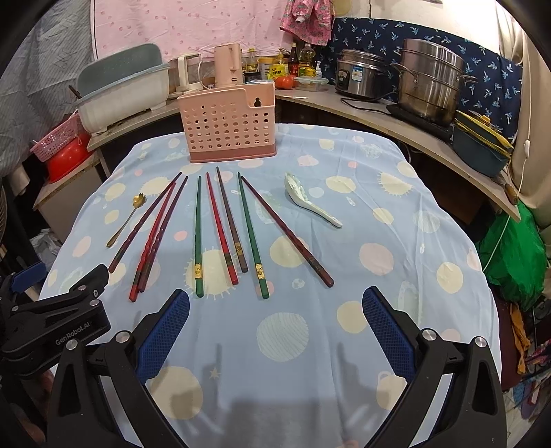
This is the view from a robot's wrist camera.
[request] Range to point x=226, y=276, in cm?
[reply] 23 centimeters.
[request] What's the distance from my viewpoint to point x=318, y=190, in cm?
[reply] 33 centimeters.
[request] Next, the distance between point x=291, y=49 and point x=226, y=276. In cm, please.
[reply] 139 centimeters.
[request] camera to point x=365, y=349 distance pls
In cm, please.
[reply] 17 centimeters.
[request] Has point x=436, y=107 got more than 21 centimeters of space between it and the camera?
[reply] Yes.
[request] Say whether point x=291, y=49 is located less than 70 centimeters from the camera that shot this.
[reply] No.
